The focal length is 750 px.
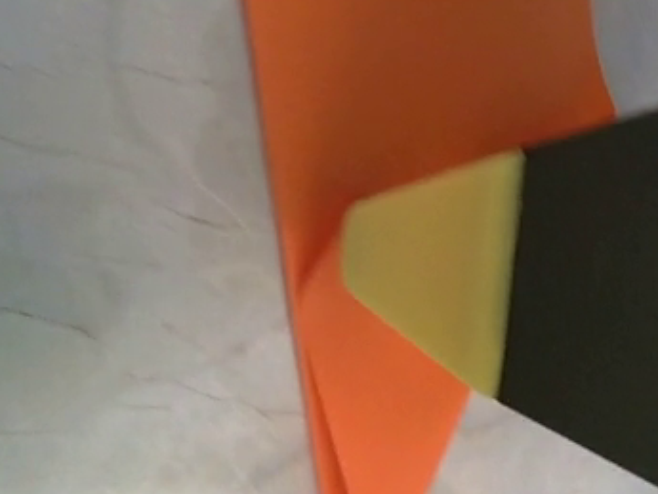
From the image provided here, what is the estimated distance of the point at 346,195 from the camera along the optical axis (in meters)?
0.147

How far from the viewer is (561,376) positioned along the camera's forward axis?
0.101 meters

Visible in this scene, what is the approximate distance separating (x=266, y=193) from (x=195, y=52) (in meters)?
0.027

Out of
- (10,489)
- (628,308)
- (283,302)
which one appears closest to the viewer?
(628,308)

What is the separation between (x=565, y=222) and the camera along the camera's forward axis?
10.0 centimetres

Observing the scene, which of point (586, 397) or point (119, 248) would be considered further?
point (119, 248)

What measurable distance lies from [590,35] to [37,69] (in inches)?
5.12

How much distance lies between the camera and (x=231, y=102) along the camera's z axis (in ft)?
0.427

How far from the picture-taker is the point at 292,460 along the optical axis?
0.486 ft

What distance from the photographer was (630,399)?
9.7 cm

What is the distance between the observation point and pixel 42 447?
0.392ft

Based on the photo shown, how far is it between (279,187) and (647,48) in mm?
119

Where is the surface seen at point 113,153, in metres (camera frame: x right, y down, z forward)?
(-0.033, -0.015, 0.120)

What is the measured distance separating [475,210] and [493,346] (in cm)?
1.9

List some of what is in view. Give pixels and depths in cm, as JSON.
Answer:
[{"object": "paper", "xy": [407, 48], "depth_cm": 15.0}]

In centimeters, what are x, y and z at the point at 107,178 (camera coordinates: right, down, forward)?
(-3.4, -1.1, 12.0)

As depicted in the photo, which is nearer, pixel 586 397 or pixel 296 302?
pixel 586 397

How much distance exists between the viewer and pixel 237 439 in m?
0.140
